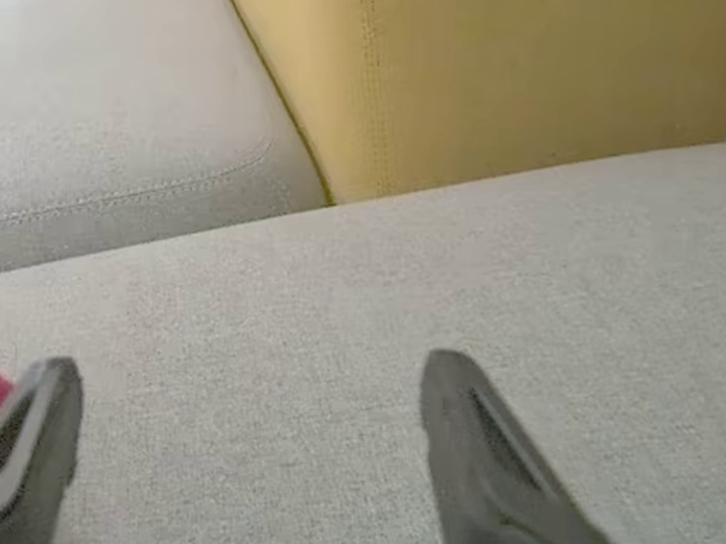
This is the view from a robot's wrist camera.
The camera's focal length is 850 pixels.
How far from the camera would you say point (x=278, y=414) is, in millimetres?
about 313 mm
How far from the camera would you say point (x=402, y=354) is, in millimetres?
about 341 mm
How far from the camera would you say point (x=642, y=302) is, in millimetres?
about 365 mm
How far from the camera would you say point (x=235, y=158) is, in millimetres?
about 685 mm
